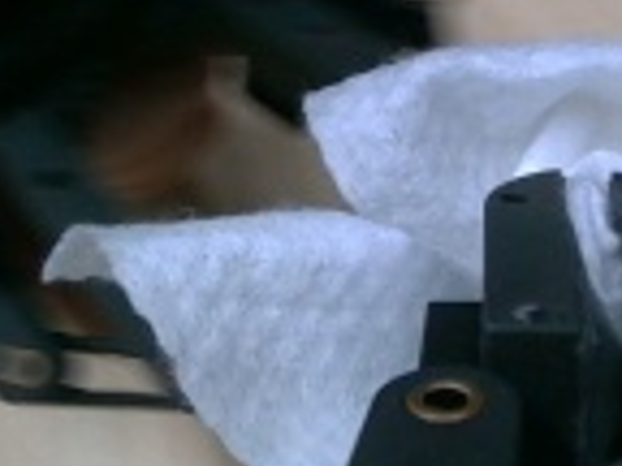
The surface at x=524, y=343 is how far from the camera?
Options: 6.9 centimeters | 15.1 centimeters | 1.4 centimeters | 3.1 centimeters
6.9 centimeters

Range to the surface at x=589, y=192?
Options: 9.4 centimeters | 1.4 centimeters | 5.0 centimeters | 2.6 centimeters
9.4 centimeters

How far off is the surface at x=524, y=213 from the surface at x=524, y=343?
2.2 centimeters

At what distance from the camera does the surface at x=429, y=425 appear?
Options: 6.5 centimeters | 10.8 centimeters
6.5 centimeters

